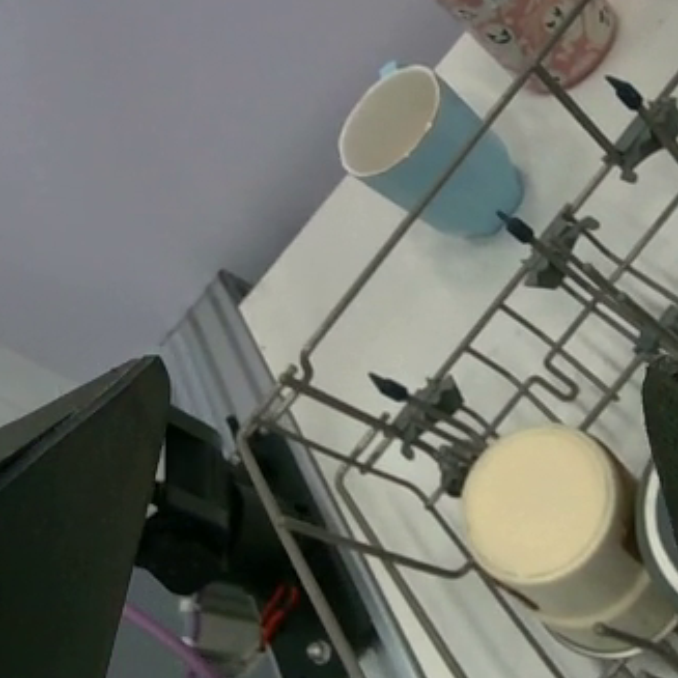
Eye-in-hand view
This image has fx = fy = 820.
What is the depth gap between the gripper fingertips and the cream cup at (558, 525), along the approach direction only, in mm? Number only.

33

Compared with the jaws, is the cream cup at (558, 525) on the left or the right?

right

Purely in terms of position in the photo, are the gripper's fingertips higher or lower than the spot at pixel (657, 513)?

higher

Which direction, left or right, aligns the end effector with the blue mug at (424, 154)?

right

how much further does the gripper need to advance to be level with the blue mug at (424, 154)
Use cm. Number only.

28

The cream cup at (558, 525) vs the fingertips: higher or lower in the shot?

lower

